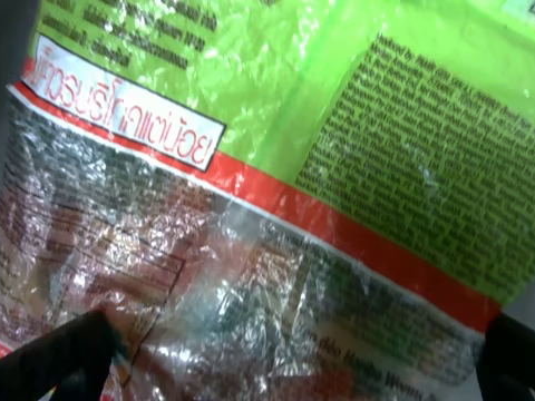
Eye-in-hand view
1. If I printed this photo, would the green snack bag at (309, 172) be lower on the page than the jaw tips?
no
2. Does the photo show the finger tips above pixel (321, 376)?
yes
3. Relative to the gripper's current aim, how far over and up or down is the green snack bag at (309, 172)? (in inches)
right by 0.2 in / up by 1.6 in
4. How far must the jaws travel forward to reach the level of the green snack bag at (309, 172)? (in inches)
0.3 in
